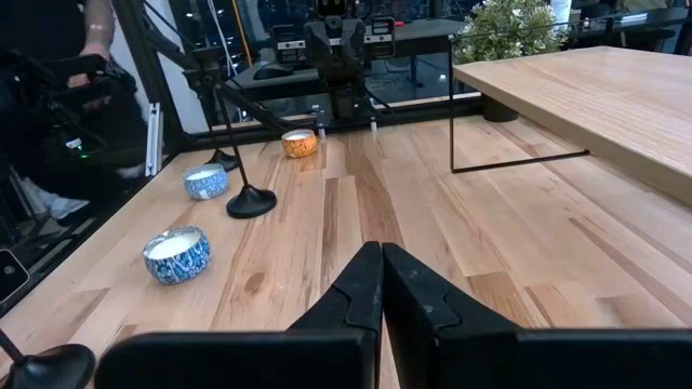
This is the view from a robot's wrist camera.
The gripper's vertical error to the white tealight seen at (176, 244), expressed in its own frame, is 12 cm down.
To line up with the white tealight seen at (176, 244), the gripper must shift left.
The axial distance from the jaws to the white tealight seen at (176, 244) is 22 cm.
